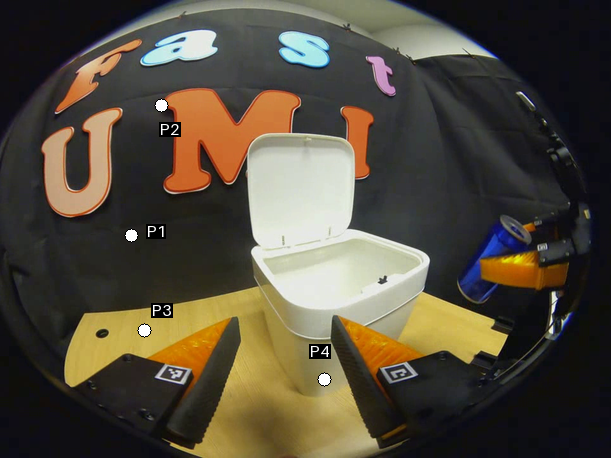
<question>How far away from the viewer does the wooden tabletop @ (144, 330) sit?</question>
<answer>Roughly 0.359 m from the viewpoint.</answer>
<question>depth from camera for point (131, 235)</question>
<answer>Around 0.381 m.</answer>
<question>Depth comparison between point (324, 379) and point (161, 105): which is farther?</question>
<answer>Point (161, 105) is the more distant one.</answer>
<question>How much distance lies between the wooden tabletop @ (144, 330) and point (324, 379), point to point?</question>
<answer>Best guess: 0.494 m.</answer>
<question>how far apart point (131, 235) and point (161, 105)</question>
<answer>It's about 0.391 m.</answer>
